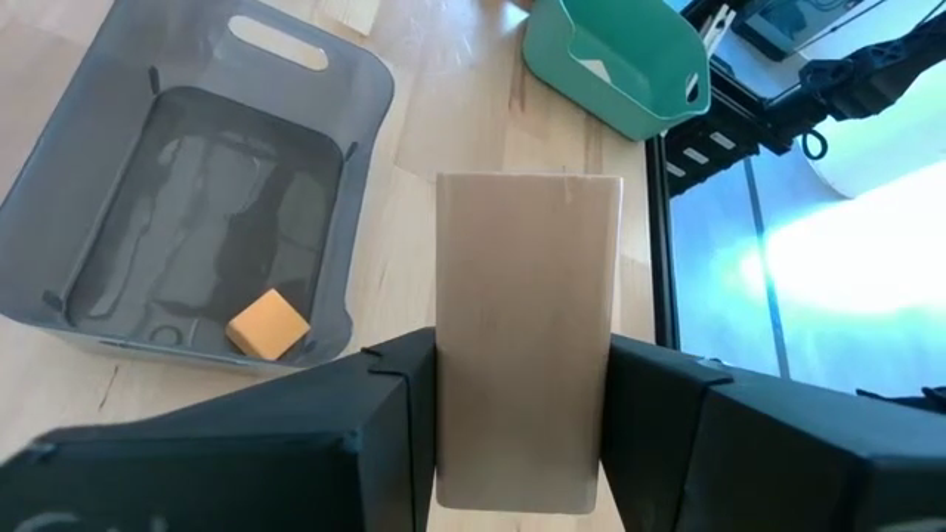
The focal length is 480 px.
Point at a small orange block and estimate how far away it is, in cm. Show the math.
Position in the image: (268, 327)
Opposite edges: (247, 309), (288, 350)
Size in the image = sqrt((288 - 247)^2 + (350 - 309)^2) = 58 px
Actual size ≈ 3.1 cm
Depth = focal length * actual size / size in the image = 480 * 3.1 / 58 = 25.7 cm
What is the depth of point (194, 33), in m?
0.277
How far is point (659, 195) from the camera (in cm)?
54.5
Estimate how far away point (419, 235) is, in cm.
36.6
